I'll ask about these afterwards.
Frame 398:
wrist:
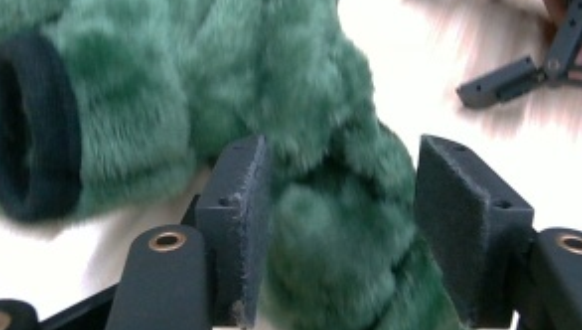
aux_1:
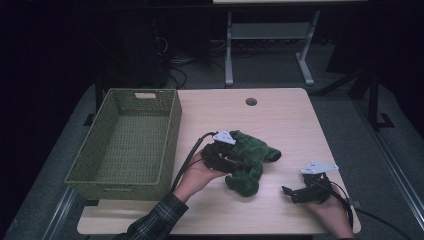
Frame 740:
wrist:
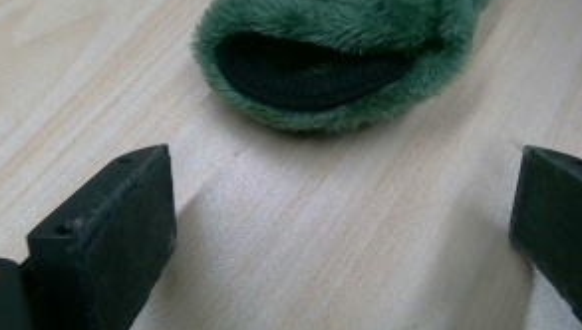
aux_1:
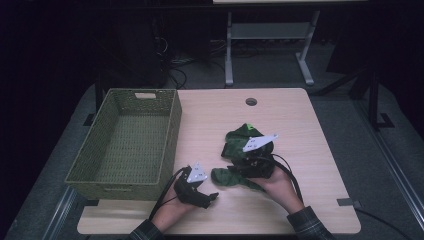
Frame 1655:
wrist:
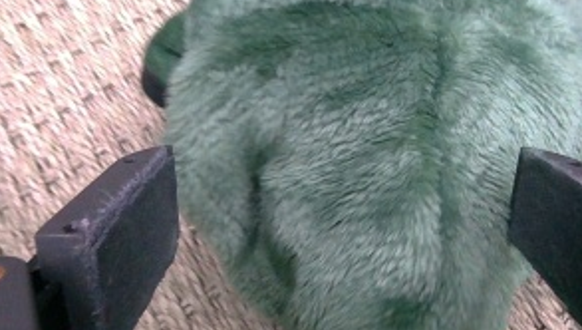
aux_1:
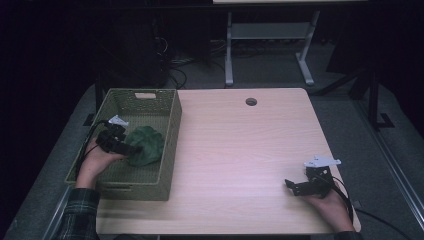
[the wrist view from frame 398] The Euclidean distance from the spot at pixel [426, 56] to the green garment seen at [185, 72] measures 0.177 meters.
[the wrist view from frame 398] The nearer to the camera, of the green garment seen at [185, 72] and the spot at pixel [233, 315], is the spot at pixel [233, 315].
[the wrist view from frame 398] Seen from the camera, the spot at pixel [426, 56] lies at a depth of 0.260 meters.
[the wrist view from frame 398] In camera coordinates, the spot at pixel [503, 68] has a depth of 0.217 meters.
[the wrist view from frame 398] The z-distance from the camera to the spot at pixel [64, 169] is 0.118 meters.
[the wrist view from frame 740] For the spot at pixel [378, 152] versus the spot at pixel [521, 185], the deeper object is the spot at pixel [378, 152].
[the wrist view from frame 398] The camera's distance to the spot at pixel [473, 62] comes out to 0.266 meters.
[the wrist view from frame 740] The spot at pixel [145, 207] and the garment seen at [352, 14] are 0.063 meters apart.
